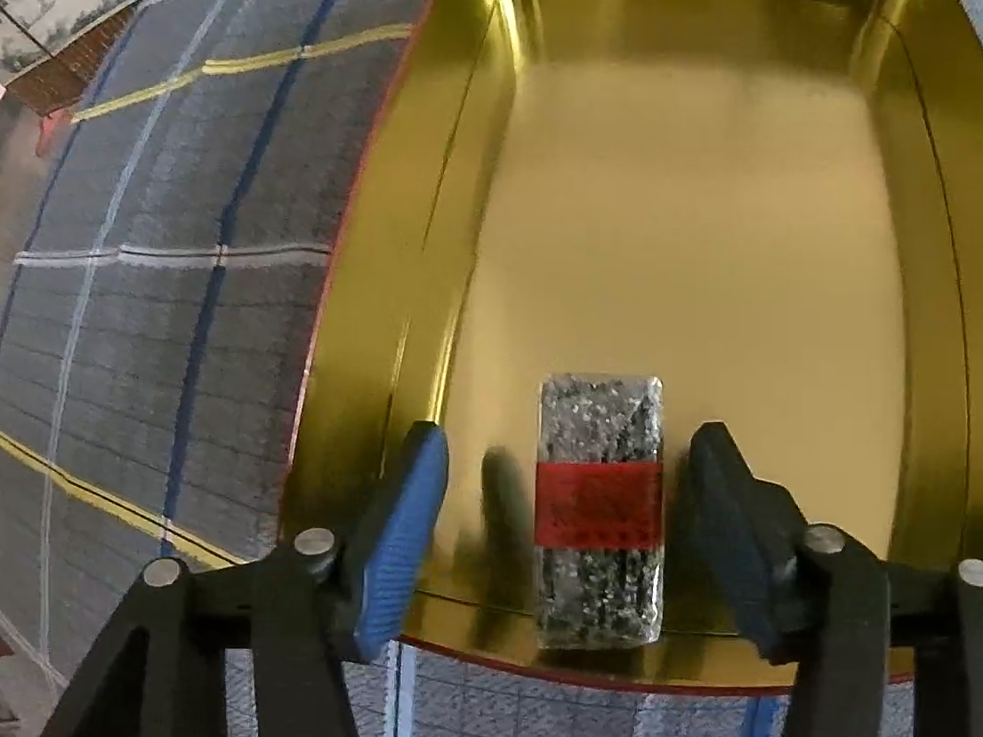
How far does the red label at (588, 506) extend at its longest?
2.6 centimetres
